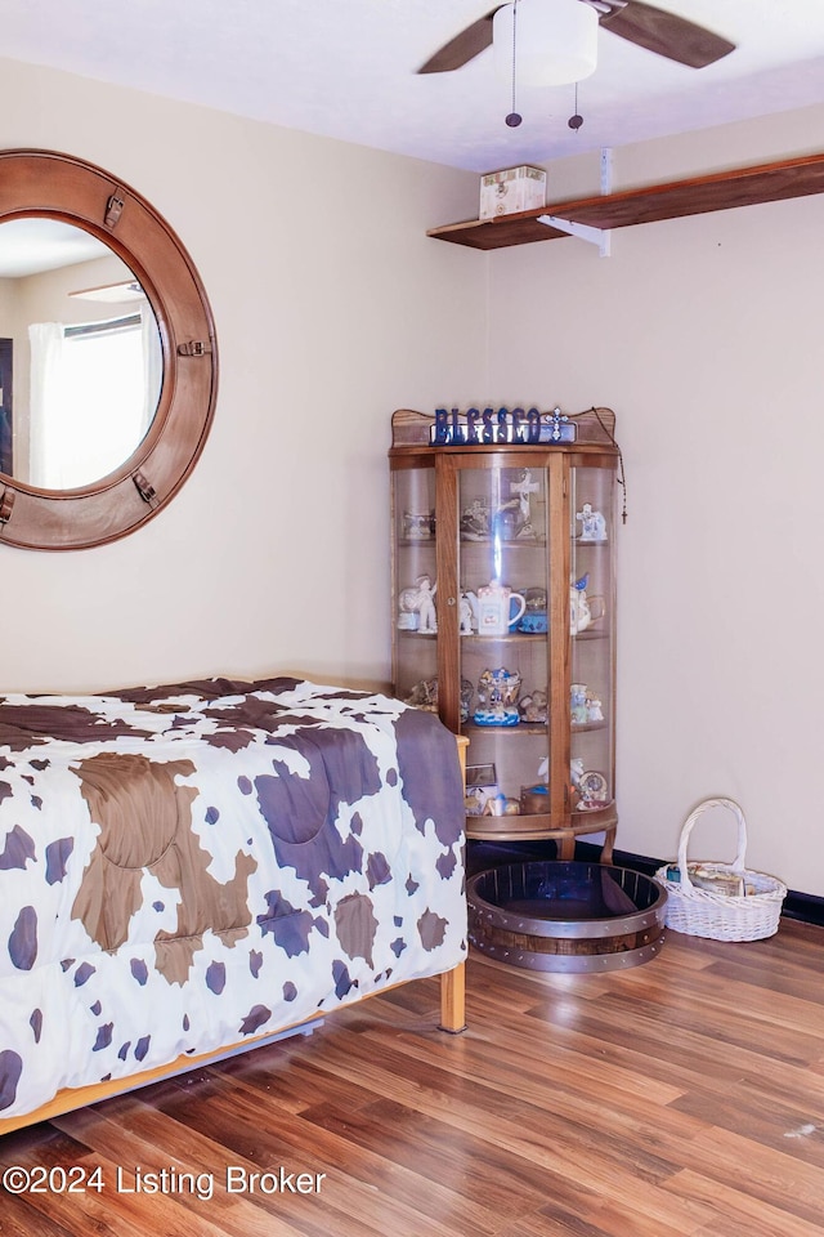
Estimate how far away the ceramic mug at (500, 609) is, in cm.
380.1
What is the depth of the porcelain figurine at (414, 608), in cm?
390.8
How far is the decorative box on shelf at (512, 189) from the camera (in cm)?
396.1
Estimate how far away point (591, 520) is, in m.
3.895
